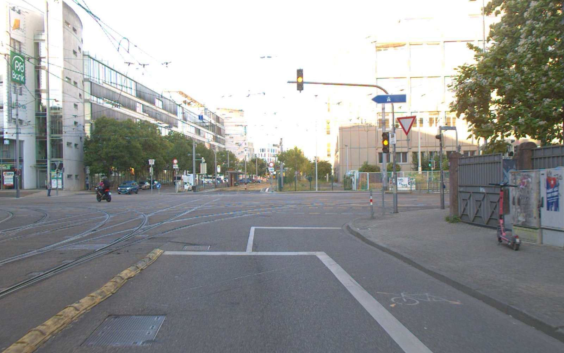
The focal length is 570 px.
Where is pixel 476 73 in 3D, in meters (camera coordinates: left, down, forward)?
(-6.87, -3.47, 20.05)

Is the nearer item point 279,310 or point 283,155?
point 279,310

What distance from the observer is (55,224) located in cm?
2126

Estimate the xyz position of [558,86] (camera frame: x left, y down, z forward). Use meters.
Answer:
(-11.54, -3.57, 23.59)

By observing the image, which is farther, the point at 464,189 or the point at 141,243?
the point at 464,189

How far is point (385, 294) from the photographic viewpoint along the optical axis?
7791 millimetres

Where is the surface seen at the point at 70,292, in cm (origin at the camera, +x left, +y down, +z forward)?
(297, 155, 802)

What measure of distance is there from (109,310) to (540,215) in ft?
27.3

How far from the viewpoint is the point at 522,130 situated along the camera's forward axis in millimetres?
22154

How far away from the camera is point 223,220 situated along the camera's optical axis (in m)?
21.6

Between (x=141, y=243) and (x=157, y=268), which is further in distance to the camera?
(x=141, y=243)

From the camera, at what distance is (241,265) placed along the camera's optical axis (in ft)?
34.1

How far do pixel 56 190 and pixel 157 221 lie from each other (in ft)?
206

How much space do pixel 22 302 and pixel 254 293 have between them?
3.04 metres

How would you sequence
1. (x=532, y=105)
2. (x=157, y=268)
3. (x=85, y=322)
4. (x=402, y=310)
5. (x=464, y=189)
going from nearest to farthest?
1. (x=85, y=322)
2. (x=402, y=310)
3. (x=157, y=268)
4. (x=464, y=189)
5. (x=532, y=105)

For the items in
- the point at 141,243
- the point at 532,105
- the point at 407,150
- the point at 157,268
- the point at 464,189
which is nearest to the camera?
the point at 157,268

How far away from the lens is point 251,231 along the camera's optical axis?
1717 cm

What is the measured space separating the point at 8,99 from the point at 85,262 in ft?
234

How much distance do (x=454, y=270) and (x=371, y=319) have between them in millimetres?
3393

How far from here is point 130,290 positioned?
26.8 ft

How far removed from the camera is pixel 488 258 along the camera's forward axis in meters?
10.2

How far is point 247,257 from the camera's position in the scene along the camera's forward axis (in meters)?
11.5

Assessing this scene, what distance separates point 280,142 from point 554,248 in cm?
6625
